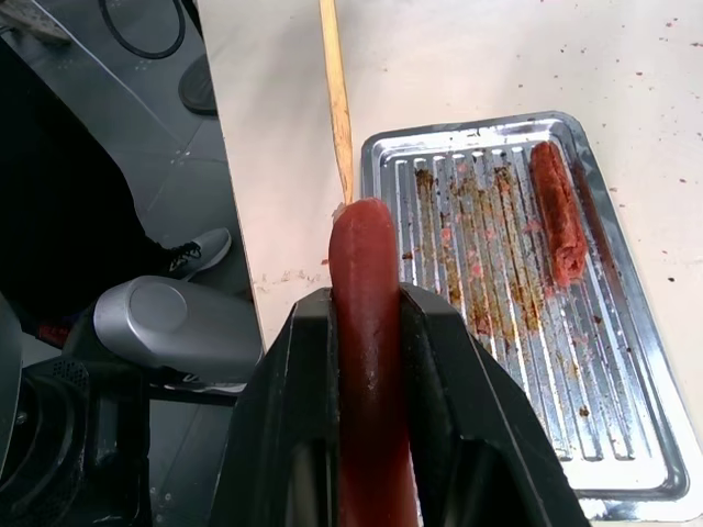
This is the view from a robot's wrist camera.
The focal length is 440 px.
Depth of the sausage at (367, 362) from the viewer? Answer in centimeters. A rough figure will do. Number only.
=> 8
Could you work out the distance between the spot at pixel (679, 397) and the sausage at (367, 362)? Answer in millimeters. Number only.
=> 191
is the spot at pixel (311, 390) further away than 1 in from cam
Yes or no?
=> Yes.
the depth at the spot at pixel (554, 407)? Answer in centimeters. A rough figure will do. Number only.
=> 21
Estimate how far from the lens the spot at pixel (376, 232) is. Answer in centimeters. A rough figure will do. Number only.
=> 9
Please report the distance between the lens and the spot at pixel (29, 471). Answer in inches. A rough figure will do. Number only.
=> 11
